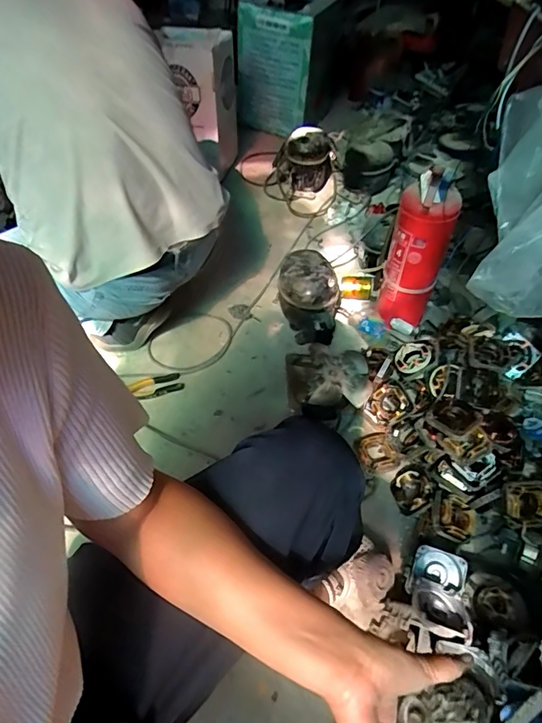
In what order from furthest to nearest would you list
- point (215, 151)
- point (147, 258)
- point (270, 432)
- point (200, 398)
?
point (215, 151) > point (200, 398) > point (147, 258) > point (270, 432)

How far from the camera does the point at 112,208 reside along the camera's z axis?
789 millimetres

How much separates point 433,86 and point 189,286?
1418 mm

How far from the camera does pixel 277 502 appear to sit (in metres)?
0.43

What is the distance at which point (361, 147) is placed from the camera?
1.44 metres

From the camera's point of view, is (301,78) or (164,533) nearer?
(164,533)

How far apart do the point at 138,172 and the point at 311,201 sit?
92.0cm

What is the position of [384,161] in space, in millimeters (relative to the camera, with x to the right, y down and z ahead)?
(363, -636, 1440)

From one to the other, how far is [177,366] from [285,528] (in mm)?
750

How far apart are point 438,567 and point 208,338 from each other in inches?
28.94

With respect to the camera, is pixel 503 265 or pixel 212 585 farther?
pixel 503 265

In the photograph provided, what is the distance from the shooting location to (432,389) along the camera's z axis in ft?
3.10

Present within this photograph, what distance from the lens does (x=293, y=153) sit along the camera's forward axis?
149.9 cm

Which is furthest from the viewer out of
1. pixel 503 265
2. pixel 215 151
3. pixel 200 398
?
pixel 215 151

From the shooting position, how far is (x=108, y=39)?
2.414 ft

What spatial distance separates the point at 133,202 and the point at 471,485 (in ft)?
2.63

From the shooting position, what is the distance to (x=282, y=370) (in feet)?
3.64

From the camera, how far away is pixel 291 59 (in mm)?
1576

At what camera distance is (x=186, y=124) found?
33.67 inches

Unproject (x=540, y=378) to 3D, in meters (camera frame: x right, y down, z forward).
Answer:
(0.608, 0.038, 1.022)

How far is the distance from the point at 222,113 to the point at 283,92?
0.35 meters

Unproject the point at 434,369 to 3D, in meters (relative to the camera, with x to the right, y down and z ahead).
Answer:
(0.346, 0.016, 0.956)

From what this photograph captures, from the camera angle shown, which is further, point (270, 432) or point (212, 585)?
point (270, 432)
